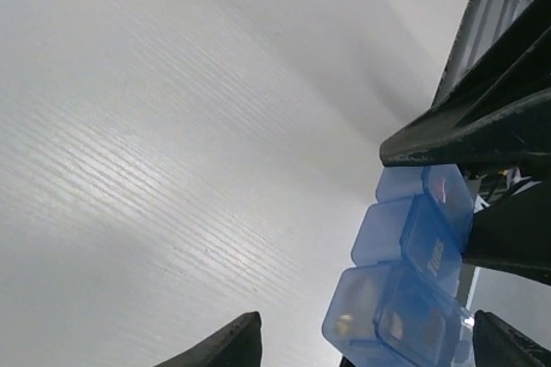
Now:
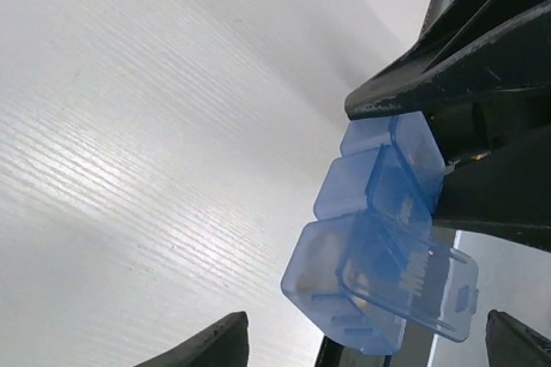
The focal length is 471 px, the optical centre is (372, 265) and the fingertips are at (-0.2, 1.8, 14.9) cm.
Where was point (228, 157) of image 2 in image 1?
[263, 165]
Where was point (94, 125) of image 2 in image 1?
[138, 131]
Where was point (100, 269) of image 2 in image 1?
[137, 269]
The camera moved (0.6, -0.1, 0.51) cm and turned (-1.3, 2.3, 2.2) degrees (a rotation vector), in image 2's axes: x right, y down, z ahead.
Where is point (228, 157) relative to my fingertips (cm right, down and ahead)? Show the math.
Match in image 1: (263, 165)
Lens distortion: small
Without the rotation = (263, 165) rotated by (1.3, -2.3, -2.2) degrees = (238, 157)
Disparity in x = 238 - 228 = 10 px
Pixels from centre = 238 - 372 = -134 px
Depth = (focal length * move right - pixels from centre * move ahead) / disparity = (471 * 0.6 - (-134) * 0.51) / 10 = (282.6 - (-68.34)) / 10 = 350.94 / 10 = 35.1 cm
Right of the camera = (x - centre x) * depth / focal length = (228 - 372) * 35.1 / 471 = -10.7 cm
Down from the camera = (y - centre y) * depth / focal length = (157 - 265) * 35.1 / 471 = -8.0 cm
From the fingertips = (right, down, depth) - fingertips = (-10.7, -8.0, 35.1) - (-0.2, 1.8, 14.9) = (-10.5, -9.8, 20.2) cm
If I closed now, would that point be between the fingertips? no
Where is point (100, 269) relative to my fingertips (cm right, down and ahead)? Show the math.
Match in image 1: (137, 269)
Lens distortion: small, but the parallax is too slight for a reliable depth
Depth: about 27.6 cm
Right of the camera: about -16.2 cm
Down from the camera: about 0.2 cm
From the fingertips = (right, down, depth) - fingertips = (-16.2, 0.2, 27.6) - (-0.2, 1.8, 14.9) = (-16.0, -1.6, 12.7) cm
If I closed now, would that point be between the fingertips? no
